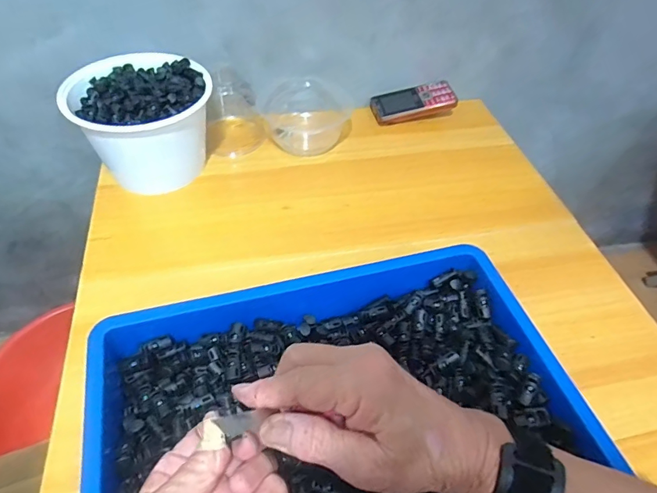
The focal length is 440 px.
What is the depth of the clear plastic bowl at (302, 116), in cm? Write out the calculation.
Edge pixels: (263, 116), (351, 116)
Physical span ≈ 13.3 cm
Span in pixels = 351 − 263 = 88 px
Distance from the camera = focal length × physical span / span in pixels = 440 × 13.3 / 88 = 66.5 cm
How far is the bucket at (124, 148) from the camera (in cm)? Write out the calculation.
Edge pixels: (56, 94), (211, 94)
Physical span ≈ 20.4 cm
Span in pixels = 211 − 56 = 155 px
Distance from the camera = focal length × physical span / span in pixels = 440 × 20.4 / 155 = 57.9 cm
